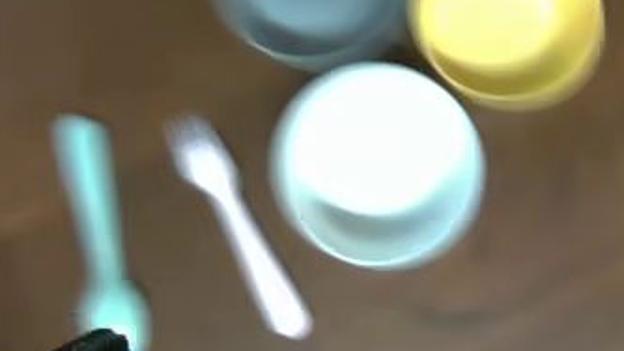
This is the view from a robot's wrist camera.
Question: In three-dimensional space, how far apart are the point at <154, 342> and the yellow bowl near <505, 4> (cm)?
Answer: 32.4 cm

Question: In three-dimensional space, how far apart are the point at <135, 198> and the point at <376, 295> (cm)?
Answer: 17.2 cm

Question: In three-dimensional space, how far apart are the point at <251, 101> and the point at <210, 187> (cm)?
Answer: 6.4 cm

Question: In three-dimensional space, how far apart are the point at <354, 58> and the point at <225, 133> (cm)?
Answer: 10.1 cm

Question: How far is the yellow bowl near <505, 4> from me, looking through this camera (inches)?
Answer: 15.9 in

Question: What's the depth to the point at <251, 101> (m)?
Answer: 0.426 m

